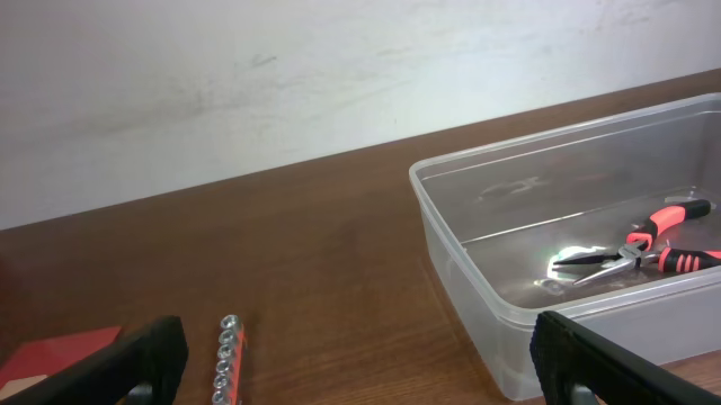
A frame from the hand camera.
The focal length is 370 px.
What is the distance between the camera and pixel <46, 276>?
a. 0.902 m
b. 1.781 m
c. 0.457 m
c
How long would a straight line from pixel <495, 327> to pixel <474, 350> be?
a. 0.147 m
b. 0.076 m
b
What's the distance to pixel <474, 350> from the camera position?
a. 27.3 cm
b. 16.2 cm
a
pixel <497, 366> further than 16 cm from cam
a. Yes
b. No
a
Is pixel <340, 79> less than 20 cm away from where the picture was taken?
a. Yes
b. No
b
